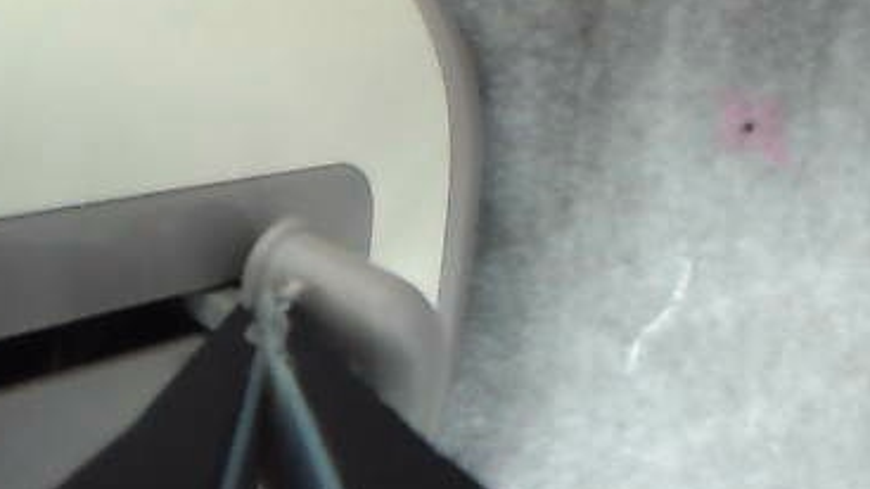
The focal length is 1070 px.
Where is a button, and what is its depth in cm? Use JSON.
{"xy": [330, 276], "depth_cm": 13.6}
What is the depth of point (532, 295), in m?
0.197
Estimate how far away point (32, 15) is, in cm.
12.4
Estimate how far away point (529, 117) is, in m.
0.192
